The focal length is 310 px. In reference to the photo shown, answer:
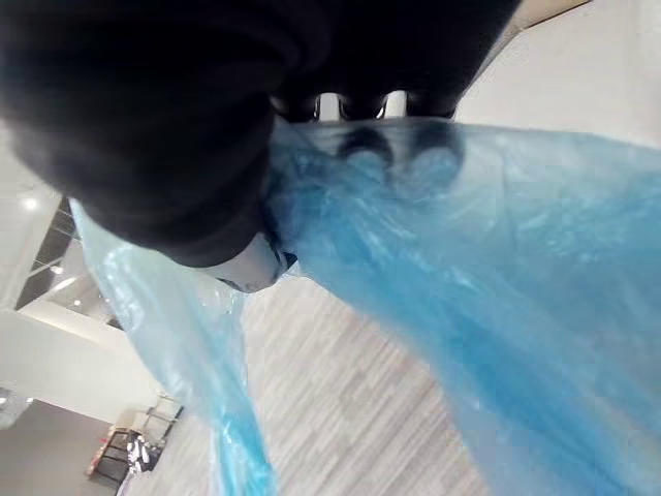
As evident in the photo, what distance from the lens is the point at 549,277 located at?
145mm

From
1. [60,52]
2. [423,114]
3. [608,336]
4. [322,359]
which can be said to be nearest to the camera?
[60,52]

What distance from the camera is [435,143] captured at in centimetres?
10.5

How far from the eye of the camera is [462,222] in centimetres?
12.7

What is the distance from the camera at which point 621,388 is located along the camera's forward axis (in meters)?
0.135

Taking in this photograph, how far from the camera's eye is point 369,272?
112mm

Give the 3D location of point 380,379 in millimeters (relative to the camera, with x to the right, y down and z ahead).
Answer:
(203, 429, 1108)

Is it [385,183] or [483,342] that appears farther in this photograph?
[483,342]

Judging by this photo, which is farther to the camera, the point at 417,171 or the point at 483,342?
the point at 483,342

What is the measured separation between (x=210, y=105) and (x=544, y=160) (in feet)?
0.580

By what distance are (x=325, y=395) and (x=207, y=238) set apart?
144.3cm

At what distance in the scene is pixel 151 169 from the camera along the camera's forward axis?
0.043 metres

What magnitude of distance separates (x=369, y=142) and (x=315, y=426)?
4.661 ft

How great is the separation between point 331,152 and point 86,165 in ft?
0.215

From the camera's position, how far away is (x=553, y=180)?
15.6cm

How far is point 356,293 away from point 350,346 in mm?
1328

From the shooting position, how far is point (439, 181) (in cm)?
10.9

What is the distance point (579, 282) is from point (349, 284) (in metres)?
0.113

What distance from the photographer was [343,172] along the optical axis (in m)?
0.094

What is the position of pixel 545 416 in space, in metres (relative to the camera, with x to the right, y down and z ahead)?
(0.105, 0.075, 0.146)

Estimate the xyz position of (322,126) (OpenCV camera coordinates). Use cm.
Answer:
(0.0, -4.1, 9.6)

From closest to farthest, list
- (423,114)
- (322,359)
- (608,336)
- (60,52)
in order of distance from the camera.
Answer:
(60,52) < (423,114) < (608,336) < (322,359)
